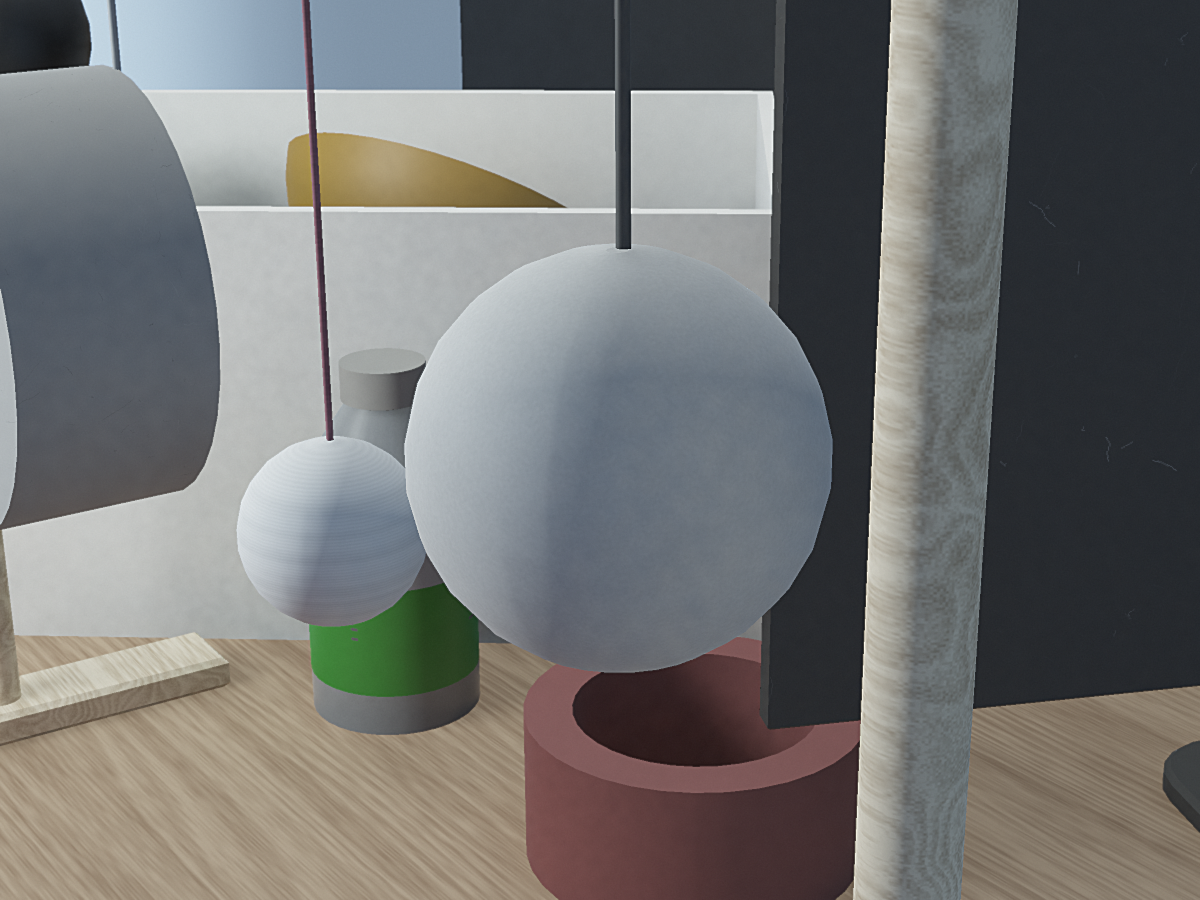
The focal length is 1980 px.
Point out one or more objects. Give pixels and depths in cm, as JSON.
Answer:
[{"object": "ball", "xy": [618, 458], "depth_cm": 27.7}]

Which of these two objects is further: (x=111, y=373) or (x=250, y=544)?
(x=111, y=373)

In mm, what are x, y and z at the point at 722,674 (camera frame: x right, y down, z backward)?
(40, 73, -648)

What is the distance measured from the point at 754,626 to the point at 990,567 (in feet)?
0.774

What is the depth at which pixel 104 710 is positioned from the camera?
0.707 meters

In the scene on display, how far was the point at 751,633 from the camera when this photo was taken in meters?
0.760

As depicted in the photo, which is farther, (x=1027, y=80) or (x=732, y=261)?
(x=732, y=261)

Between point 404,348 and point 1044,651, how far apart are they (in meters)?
0.284

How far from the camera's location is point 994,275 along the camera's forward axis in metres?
0.237

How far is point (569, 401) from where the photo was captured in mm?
279

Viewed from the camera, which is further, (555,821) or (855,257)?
(555,821)

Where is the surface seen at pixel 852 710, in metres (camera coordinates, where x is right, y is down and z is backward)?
(0.068, 0.071, -0.537)

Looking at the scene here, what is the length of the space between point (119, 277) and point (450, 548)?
177mm

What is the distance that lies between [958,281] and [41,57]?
0.380m

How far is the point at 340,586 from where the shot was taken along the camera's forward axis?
39.8 cm

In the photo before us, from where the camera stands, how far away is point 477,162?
3.150ft

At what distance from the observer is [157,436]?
45.9 centimetres

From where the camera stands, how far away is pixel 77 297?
1.425 ft
